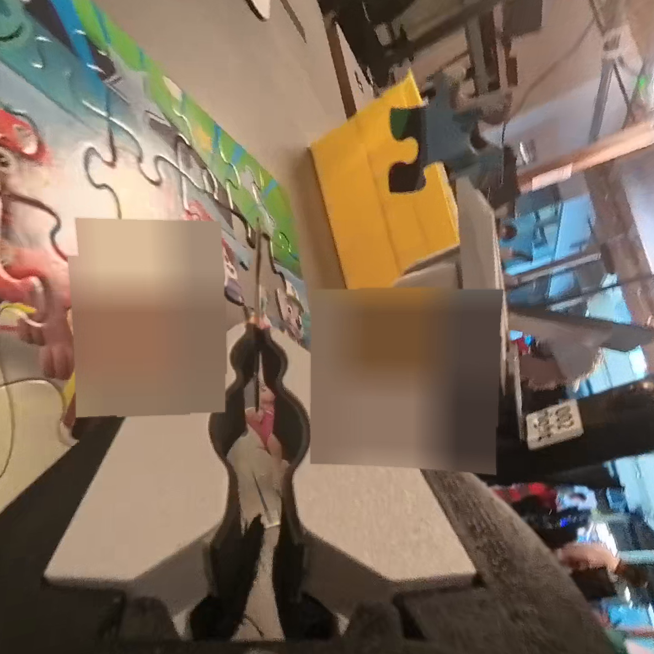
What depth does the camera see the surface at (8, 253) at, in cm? Roughly 12.1 cm.
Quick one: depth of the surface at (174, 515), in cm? Roughly 6.7 cm.
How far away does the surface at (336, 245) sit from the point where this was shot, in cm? Roughly 43.6 cm.
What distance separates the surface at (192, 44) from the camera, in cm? Roughly 27.7 cm.
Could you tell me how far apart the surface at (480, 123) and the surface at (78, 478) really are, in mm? Roughly 261 mm.
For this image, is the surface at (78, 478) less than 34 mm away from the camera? No.
